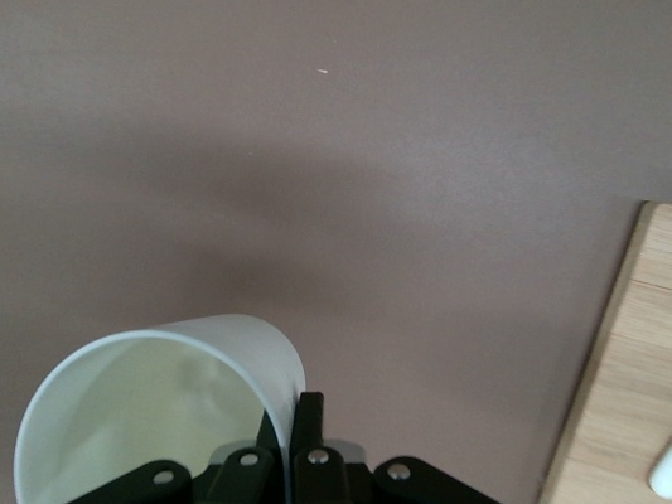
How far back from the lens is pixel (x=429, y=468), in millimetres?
roughly 113 millimetres
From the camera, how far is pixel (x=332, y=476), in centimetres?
roughly 11.0 centimetres
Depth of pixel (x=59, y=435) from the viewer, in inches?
roughly 5.8 inches
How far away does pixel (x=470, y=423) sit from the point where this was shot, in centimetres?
roughly 35.2 centimetres
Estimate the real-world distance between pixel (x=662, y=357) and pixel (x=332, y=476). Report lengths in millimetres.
roughly 300 millimetres
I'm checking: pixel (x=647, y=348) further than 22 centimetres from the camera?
yes
